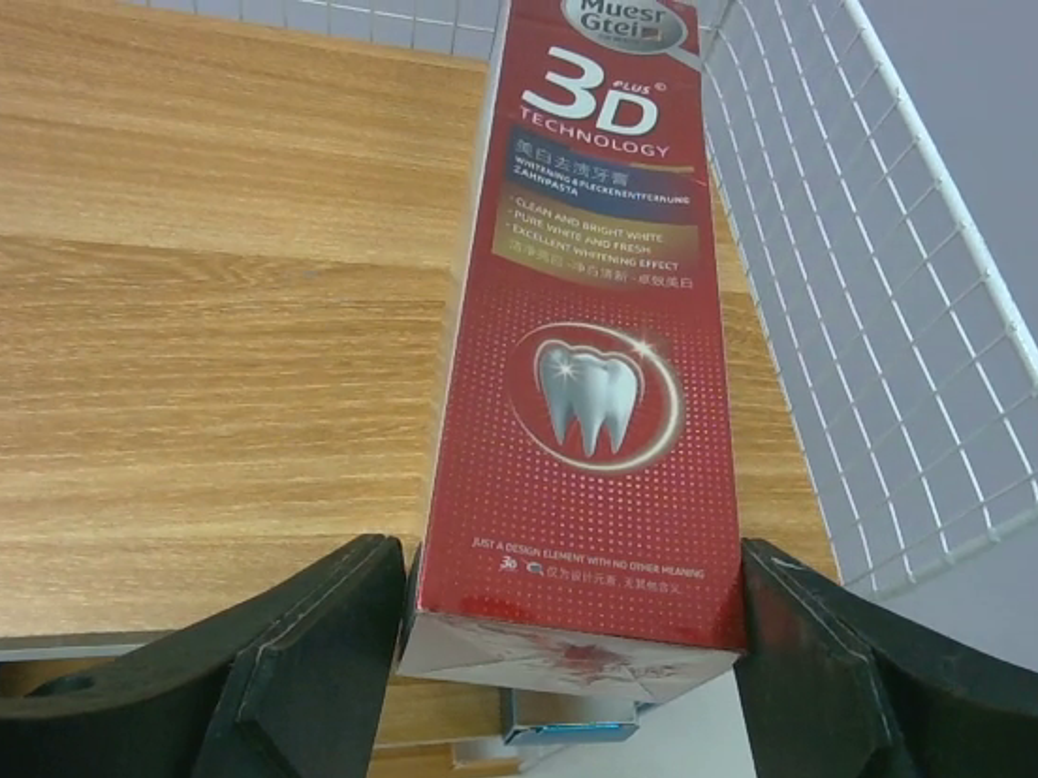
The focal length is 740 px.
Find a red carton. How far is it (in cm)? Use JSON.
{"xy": [580, 559], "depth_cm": 12.7}
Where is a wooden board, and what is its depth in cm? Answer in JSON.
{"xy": [213, 207], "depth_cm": 18.7}
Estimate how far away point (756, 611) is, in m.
0.123
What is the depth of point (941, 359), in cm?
15.5
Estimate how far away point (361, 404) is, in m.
0.171
